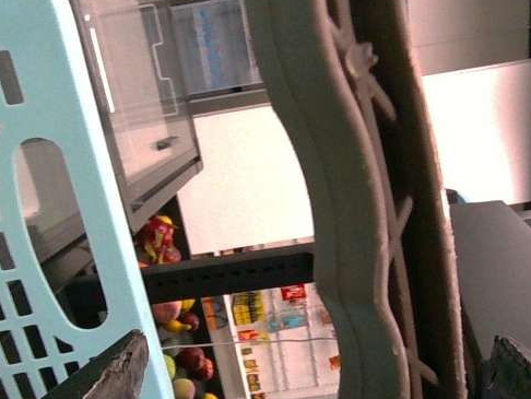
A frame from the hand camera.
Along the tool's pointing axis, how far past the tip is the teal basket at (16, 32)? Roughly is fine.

15 centimetres

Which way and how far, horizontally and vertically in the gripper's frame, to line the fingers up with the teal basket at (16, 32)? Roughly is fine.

left: 13 centimetres; up: 6 centimetres

